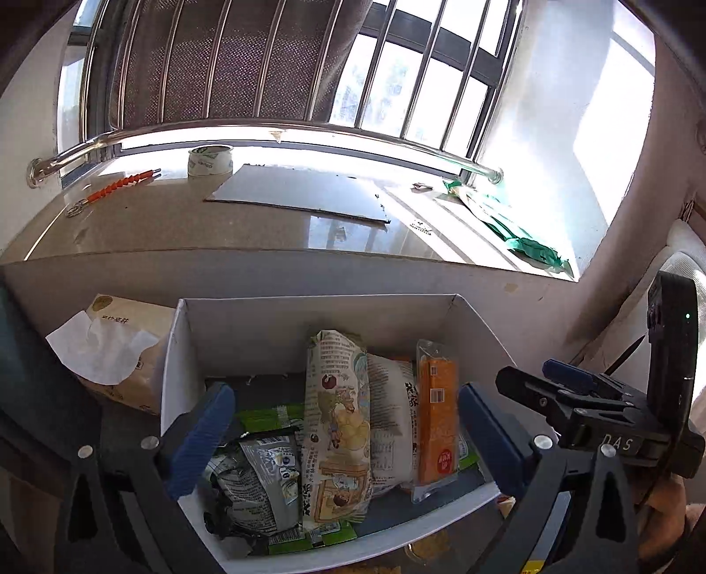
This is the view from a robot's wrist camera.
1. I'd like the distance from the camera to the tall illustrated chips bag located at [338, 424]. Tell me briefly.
20.2cm or so.
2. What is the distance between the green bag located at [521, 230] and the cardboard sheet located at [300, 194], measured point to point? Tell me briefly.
approx 45.6cm
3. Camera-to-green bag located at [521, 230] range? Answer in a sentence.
I'd estimate 48.2cm.
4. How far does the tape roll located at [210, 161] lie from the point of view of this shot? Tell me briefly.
About 40.4cm.
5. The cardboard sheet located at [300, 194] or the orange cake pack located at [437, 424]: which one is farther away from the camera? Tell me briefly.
The cardboard sheet.
